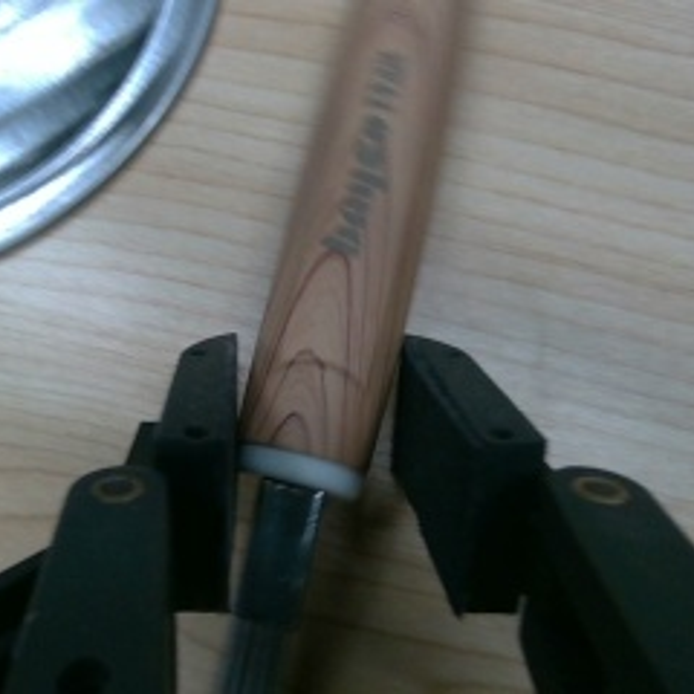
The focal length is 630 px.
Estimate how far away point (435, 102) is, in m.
0.096
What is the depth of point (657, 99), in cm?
12.0
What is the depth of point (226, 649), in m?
0.084
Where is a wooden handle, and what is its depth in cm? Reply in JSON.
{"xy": [345, 279], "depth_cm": 8.4}
